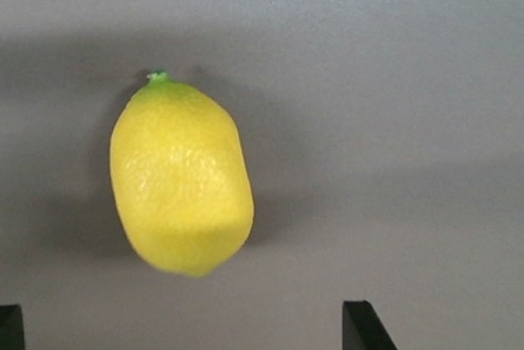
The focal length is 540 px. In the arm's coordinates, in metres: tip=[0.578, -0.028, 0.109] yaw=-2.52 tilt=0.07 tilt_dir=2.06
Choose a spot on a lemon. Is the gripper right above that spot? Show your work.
Lemon: pixel (182, 178)
Spot straight below the gripper: (193, 231)
Error right in the picture ≈ -0.005 m
Error up in the picture ≈ 0.023 m
Picture right, in the arm's axes = (cos(yaw), sin(yaw)) = (cos(-2.52), sin(-2.52)) = (-0.813, -0.582)
Picture up, in the arm's axes = (-sin(yaw), cos(yaw)) = (0.582, -0.813)
Move = error right × picture right + error up × picture up = -0.005 × (-0.813, -0.582) + 0.023 × (0.582, -0.813) = (0.017, -0.016) m
Target = tip + move = (0.578, -0.028) + (0.017, -0.016) = (0.595, -0.044) m
Length of the move = √(0.017² + (-0.016)²) = 0.023 m
Lined up (within 0.02 m)? 0.023 ≥ 0.02, so no
